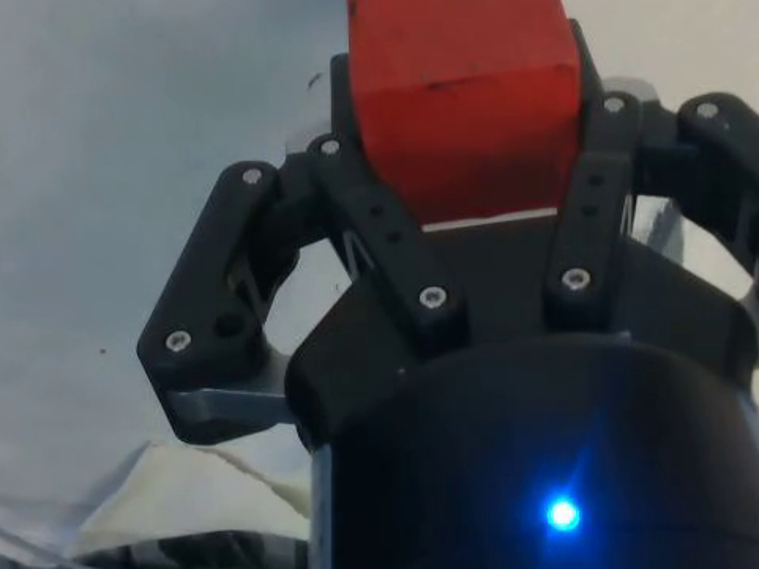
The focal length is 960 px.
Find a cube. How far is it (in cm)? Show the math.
Pixel: (464, 71)
Edge pixels: (353, 103), (581, 65)
Apparent size = √((581 − 353)² + (103 − 65)²) = 231 px
Physical size ≈ 4.1 cm
Depth = focal length × physical size ÷ apparent size = 960 × 4.1 ÷ 231 = 17.0 cm
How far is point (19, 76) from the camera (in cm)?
36.8
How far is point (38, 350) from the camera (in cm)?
49.5
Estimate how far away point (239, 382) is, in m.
0.155
